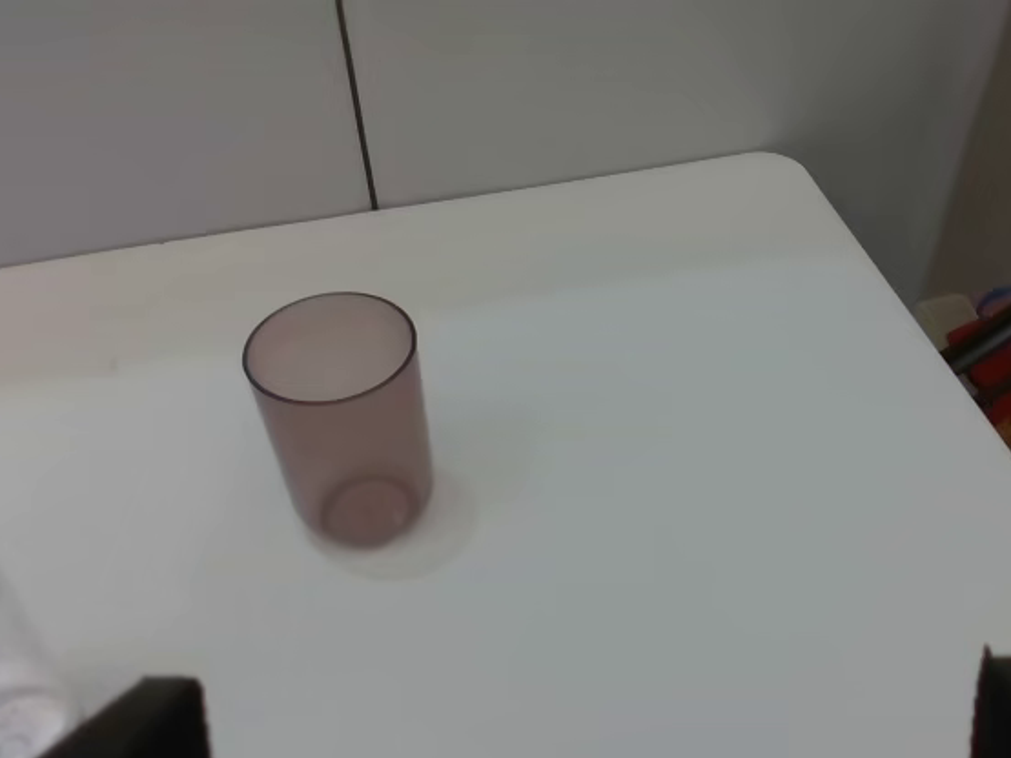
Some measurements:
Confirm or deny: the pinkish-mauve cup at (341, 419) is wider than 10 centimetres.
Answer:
no
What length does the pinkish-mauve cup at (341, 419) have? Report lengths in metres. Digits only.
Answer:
0.110
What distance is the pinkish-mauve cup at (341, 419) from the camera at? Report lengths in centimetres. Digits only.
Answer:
42.8
